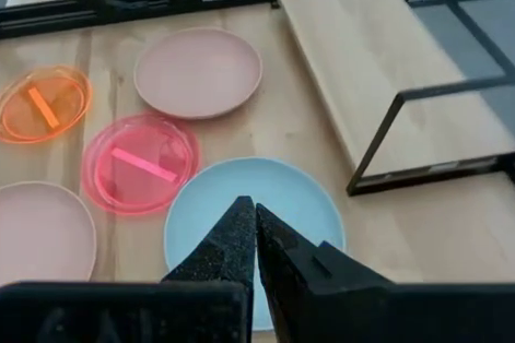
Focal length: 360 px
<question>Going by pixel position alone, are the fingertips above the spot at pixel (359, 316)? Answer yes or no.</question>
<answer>yes</answer>
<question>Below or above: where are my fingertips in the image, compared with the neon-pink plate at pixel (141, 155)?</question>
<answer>below</answer>
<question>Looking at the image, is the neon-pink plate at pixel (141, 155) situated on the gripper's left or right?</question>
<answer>left</answer>
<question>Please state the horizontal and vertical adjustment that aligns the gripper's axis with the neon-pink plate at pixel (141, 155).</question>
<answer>left: 10.8 cm / down: 12.0 cm</answer>
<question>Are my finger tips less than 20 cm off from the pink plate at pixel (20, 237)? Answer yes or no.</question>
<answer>no</answer>
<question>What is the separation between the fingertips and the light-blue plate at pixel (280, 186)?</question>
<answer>about 33.1 cm</answer>
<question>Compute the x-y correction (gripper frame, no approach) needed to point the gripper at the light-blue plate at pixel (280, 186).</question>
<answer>right: 6.9 cm / down: 13.8 cm</answer>
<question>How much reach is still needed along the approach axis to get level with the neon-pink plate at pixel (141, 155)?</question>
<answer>about 34.7 cm</answer>
